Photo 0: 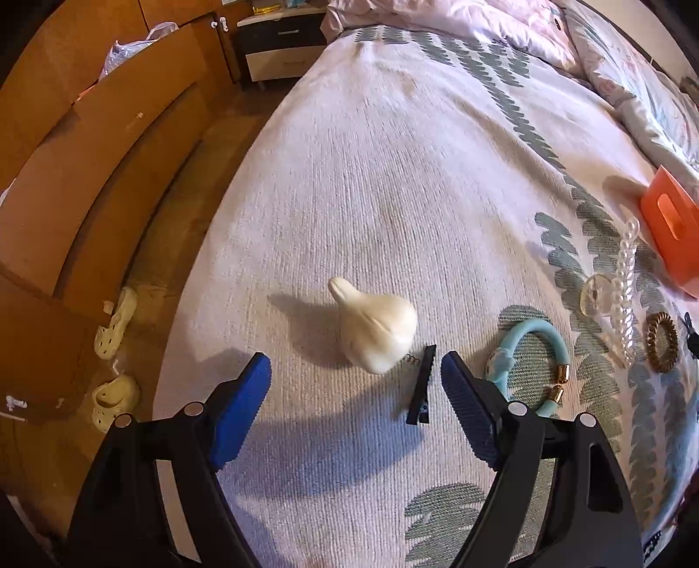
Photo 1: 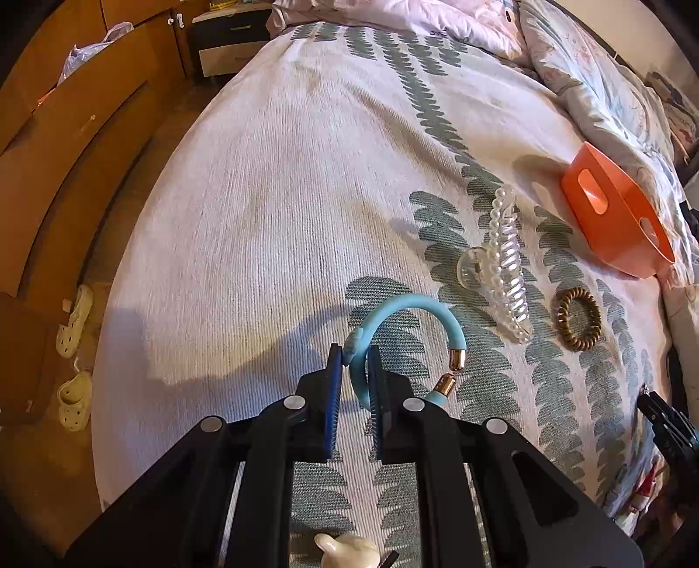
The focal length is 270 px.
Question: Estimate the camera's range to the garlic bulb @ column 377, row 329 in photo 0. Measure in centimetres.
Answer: 9.5 centimeters.

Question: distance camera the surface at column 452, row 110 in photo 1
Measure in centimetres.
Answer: 28.6 centimeters.

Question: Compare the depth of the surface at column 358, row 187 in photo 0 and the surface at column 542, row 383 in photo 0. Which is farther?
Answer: The surface at column 358, row 187 in photo 0.

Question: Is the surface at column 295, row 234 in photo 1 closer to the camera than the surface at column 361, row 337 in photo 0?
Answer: No.

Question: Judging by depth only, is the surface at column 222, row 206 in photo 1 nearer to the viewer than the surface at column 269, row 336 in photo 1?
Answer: No.

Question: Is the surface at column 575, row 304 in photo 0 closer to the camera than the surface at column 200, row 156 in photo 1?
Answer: Yes.

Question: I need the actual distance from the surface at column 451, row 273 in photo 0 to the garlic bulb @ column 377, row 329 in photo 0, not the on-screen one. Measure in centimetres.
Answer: 7.3 centimeters.

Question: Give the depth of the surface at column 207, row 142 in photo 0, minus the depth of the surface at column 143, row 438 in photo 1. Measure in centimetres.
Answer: 78.6 centimeters.

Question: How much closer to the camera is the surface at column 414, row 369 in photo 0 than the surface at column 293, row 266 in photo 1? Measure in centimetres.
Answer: 4.3 centimeters.

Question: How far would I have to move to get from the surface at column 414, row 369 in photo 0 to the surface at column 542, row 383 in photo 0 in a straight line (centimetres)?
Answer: 8.5 centimeters.

